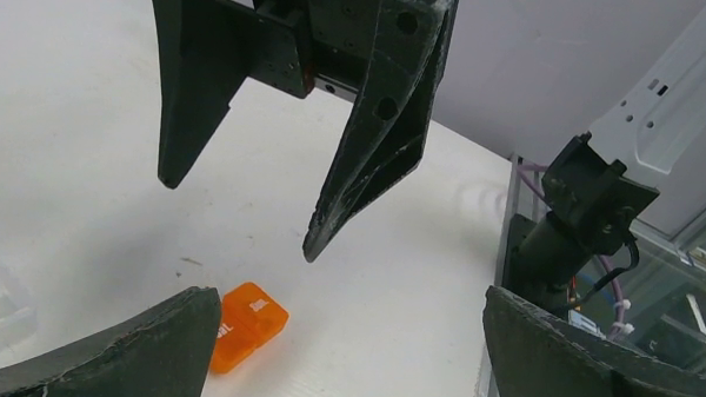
In this image, how far are the gripper's fingertips from the orange box at (254,317)? Report lengths in cm.
16.0 centimeters
